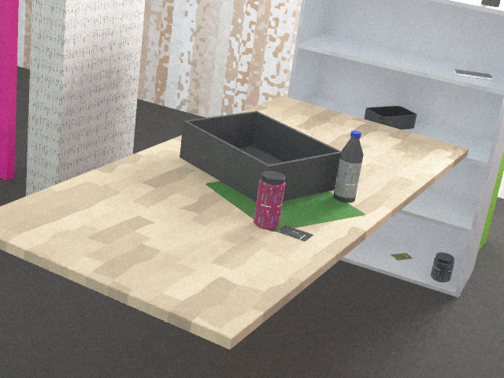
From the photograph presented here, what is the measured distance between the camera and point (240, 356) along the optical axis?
119.09 inches

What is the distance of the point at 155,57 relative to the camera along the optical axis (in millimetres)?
5429

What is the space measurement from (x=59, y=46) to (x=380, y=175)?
57.71 inches

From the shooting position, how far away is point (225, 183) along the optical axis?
8.442 feet

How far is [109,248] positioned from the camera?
2.107m

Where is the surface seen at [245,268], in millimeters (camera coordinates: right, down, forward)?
(-16, 190, 2103)

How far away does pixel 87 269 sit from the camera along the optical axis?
78.64 inches

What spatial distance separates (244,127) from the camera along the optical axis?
2850 millimetres

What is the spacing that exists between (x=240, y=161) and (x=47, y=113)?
55.57 inches

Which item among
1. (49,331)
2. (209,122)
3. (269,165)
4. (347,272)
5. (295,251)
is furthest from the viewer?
(347,272)

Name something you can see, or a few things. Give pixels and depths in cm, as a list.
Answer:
- bottle [349, 169]: 252.2 cm
- jar [269, 200]: 228.0 cm

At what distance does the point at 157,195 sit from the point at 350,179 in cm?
55.8

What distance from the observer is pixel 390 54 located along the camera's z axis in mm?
3631

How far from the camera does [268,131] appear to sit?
2.832m

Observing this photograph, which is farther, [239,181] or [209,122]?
[209,122]

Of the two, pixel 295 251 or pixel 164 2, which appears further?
pixel 164 2

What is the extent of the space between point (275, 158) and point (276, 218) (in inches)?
21.19

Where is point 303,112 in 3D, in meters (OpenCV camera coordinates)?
(0.197, -0.293, 3.341)
